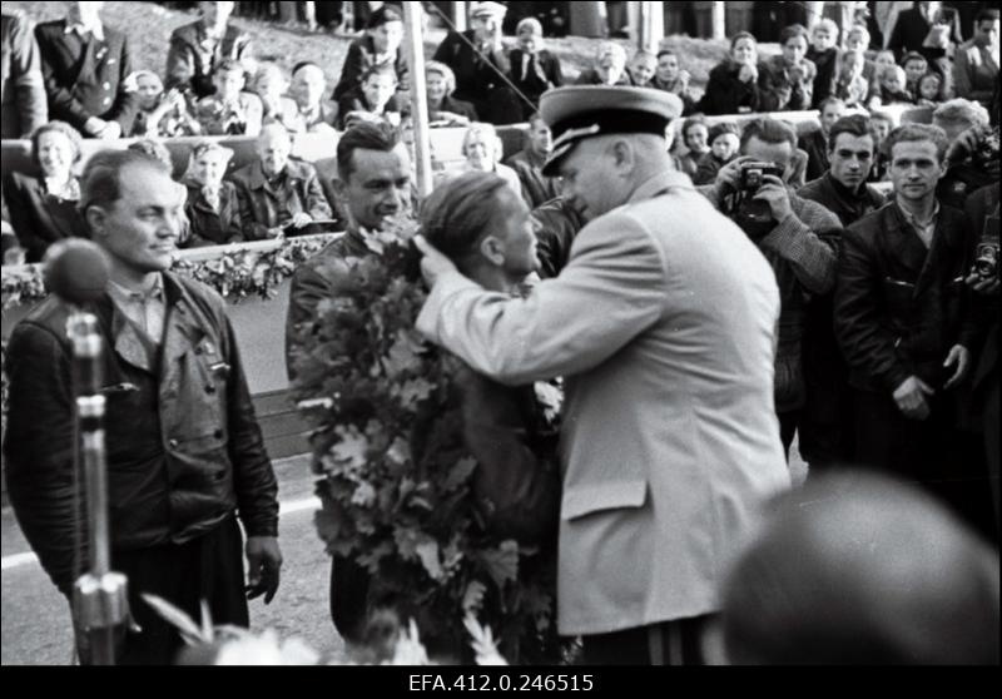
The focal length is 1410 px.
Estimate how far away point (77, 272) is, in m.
2.216
